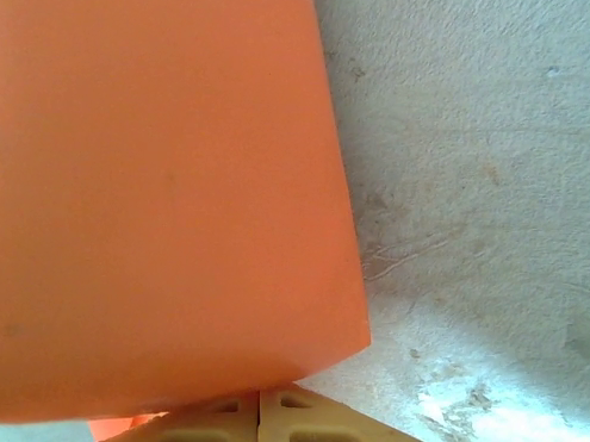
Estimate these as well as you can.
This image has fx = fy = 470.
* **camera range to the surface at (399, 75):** 4.1 inches
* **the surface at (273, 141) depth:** 3.3 inches
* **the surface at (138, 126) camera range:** 2.8 inches
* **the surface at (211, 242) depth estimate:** 3.0 inches
